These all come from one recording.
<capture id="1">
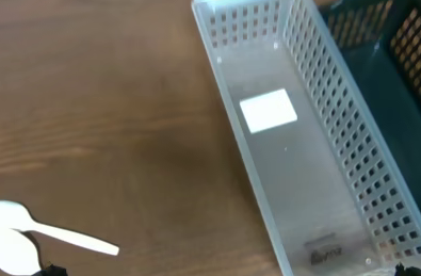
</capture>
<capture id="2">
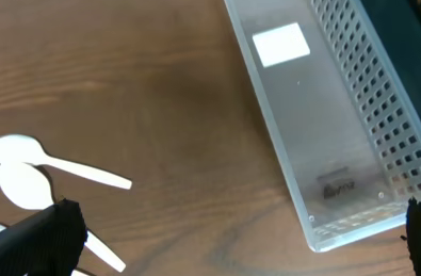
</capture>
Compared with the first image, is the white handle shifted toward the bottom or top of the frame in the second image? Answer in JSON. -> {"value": "top"}
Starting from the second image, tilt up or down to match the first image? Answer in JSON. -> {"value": "up"}
